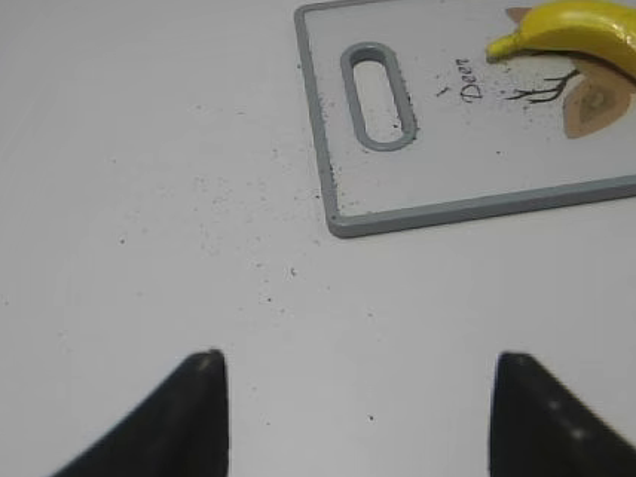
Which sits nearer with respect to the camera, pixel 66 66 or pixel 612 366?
pixel 612 366

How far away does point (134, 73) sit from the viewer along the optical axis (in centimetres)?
53.1

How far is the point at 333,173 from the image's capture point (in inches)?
17.74

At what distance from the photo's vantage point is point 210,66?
1.738ft

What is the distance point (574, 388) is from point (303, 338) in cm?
13.8

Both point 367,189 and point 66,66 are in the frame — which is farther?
point 66,66

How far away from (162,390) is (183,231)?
0.34 m

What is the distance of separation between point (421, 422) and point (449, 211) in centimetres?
12.8

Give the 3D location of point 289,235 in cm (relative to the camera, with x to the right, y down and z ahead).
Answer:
(-1.7, -0.2, 43.0)

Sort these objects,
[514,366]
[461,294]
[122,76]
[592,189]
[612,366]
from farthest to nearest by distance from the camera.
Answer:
[122,76] → [592,189] → [461,294] → [612,366] → [514,366]

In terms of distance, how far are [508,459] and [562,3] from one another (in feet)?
1.46

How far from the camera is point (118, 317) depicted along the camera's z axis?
0.41m

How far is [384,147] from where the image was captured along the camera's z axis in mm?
459

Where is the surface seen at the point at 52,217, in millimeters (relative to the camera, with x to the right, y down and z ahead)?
(-161, -13, 454)

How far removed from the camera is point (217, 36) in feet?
1.80

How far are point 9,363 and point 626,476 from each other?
37.0 cm

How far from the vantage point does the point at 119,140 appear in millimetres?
490

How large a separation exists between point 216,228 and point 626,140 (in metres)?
0.26

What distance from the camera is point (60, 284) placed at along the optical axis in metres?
0.42

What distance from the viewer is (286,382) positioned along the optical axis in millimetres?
372

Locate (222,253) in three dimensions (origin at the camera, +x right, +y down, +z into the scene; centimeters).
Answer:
(-5.6, 0.9, 42.6)

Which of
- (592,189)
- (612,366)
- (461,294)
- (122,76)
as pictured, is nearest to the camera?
(612,366)

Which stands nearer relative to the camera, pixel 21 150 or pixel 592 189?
pixel 592 189
